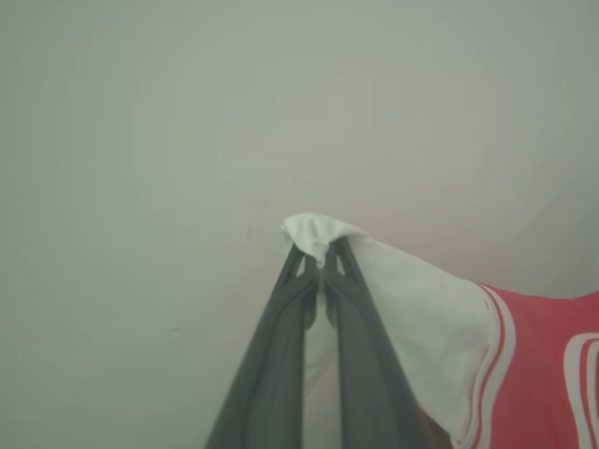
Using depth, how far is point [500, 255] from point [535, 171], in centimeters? 12.2 cm
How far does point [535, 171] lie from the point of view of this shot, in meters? 0.361 m
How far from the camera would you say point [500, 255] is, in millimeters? 400 mm
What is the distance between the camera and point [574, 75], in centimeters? 32.5 cm
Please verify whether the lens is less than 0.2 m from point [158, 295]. nope
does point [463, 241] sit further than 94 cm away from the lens nope
